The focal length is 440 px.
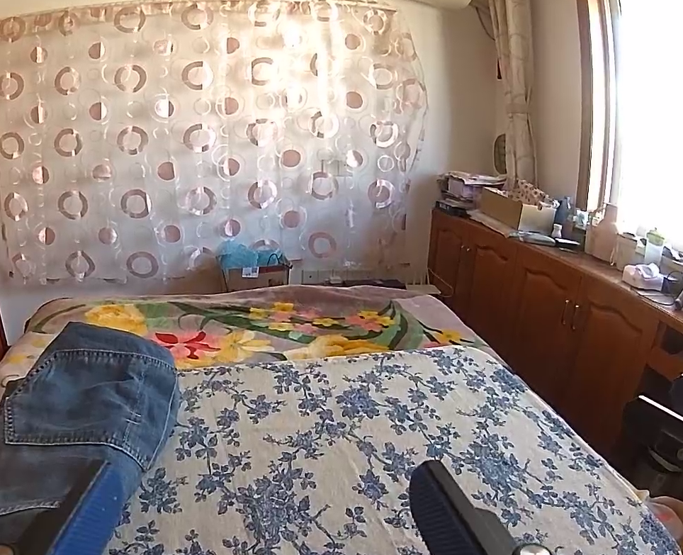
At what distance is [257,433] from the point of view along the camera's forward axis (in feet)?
1.378

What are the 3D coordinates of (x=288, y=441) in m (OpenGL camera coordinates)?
(-0.051, -0.164, -0.412)

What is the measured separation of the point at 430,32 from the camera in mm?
2172

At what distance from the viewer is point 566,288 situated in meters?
1.544

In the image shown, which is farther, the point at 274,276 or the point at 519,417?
the point at 274,276

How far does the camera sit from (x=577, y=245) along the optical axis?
1786mm

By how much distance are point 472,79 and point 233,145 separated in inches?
56.70

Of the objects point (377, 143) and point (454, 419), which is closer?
point (454, 419)

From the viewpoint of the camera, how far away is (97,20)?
1615 mm

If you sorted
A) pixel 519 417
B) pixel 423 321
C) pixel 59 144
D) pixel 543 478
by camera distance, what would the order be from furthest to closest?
pixel 59 144 > pixel 423 321 > pixel 519 417 > pixel 543 478

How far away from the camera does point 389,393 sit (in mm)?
517

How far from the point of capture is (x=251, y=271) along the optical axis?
2.042 m

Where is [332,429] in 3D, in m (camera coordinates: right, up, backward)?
(-0.007, -0.159, -0.439)

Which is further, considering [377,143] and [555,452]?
[377,143]

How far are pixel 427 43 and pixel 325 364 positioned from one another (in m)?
2.235

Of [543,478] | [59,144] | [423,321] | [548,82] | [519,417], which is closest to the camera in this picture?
[543,478]

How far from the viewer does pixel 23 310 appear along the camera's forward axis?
73.30 inches

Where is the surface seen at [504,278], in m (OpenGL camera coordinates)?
(0.750, 0.015, -1.906)

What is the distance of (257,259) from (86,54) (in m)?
1.367

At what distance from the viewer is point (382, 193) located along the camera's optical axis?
2305 mm

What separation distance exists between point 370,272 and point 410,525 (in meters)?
2.117

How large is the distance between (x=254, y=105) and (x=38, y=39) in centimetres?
116.9

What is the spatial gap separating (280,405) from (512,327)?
1.626 m
